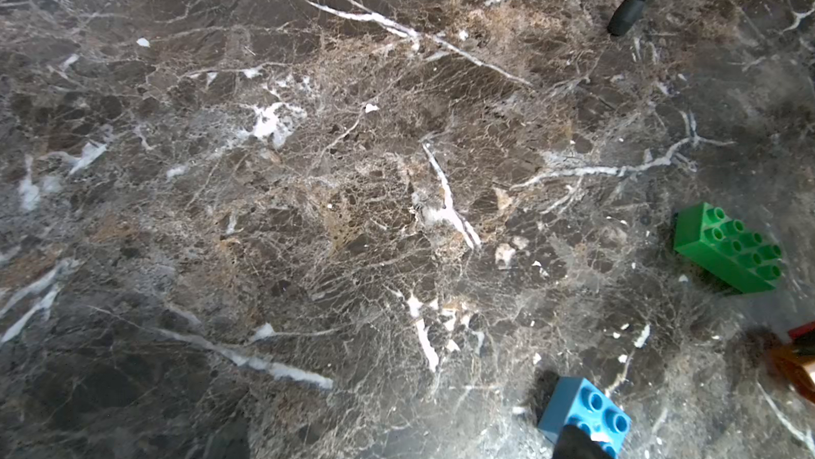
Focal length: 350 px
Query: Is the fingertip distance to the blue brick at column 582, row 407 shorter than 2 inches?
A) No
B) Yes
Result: A
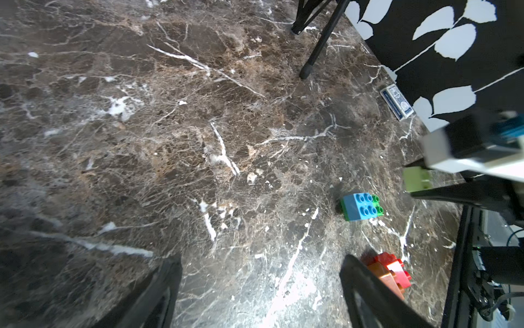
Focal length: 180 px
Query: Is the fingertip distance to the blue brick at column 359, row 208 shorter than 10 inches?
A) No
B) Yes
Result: B
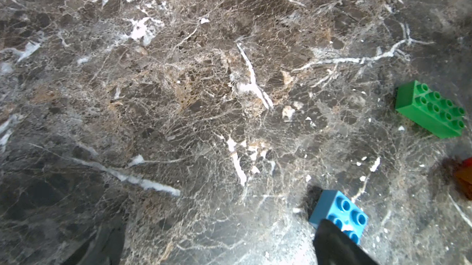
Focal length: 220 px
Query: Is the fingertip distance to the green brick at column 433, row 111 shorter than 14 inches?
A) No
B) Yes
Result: B
